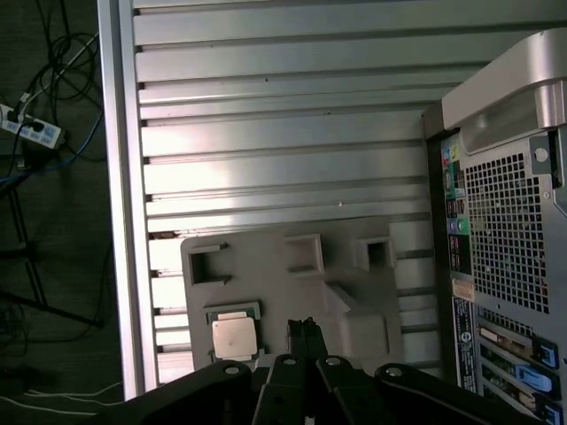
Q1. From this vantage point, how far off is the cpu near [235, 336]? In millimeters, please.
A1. 347 millimeters

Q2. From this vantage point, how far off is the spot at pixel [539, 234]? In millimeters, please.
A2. 233 millimeters

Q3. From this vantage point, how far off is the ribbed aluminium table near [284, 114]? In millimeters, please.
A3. 373 millimeters

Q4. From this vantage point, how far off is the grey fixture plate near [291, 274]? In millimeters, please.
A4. 351 millimeters

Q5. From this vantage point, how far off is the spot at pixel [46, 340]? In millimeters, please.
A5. 1191 millimeters

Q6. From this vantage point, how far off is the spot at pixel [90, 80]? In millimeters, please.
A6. 1200 millimeters

